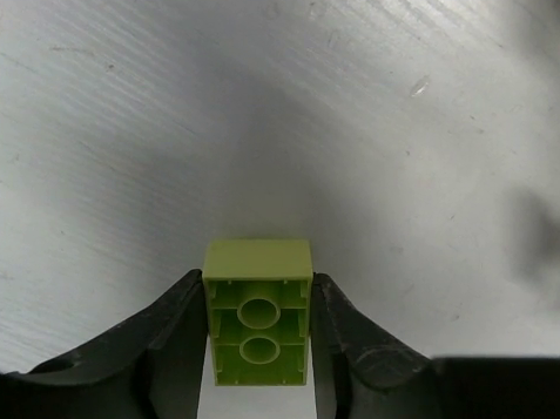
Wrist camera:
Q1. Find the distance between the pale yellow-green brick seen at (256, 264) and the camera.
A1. 13.5cm

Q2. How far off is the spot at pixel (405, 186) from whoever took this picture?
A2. 14.4cm

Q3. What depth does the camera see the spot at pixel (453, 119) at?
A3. 13.4cm

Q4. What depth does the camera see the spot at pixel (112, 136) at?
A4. 13.4cm

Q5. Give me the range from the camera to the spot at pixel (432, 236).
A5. 15.3cm

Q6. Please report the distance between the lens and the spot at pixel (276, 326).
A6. 14.3cm

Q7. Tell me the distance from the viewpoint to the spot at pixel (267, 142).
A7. 13.6cm

